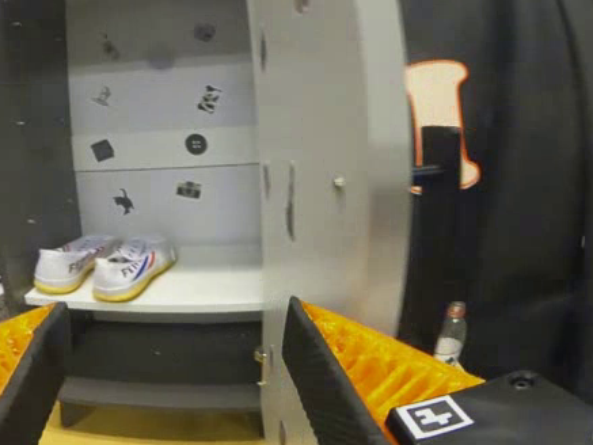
> Next: the small bottle at (452, 334) or point (240, 410), which is closer to the camera?
point (240, 410)
> need distance the small bottle at (452, 334) to the shoe cabinet at (118, 171)
Roughly is fine. Write numbers in words.
sixty-eight centimetres
> What's the camera depth reading for point (211, 270)? Roughly is fine. Write numbers in words.
sixty-six centimetres
> In the actual world, point (476, 228) is how far from point (322, 398)? Roughly is fine. Write numbers in words.
ninety-three centimetres
> Which one is less deep in the scene, point (322, 398) or point (193, 156)?
point (322, 398)
> What's the range from the camera to the shoe cabinet at (118, 171)? Roughly is fine. Write numbers in words.
seventy-four centimetres
